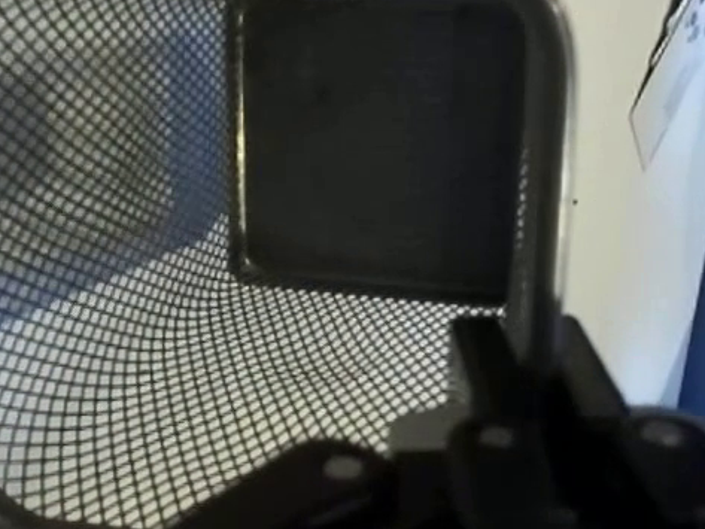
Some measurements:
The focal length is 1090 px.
(1) Camera-to-surface at column 66, row 392 range in cm? Tell me briefly.
Solution: That's 21.7 cm.
(2) Camera-to-surface at column 687, row 184 range in cm? Tell me briefly.
Solution: That's 69.1 cm.
(3) Camera-to-surface at column 543, row 508 range in cm? Tell me briefly.
Solution: That's 10.6 cm.
(4) Camera-to-surface at column 124, row 88 range in cm? Tell me briefly.
Solution: That's 21.9 cm.
(5) Camera-to-surface at column 467, row 477 range in cm? Tell me briefly.
Solution: That's 11.8 cm.
(6) Camera-to-surface at column 683, row 377 range in cm? Tell me briefly.
Solution: That's 79.7 cm.
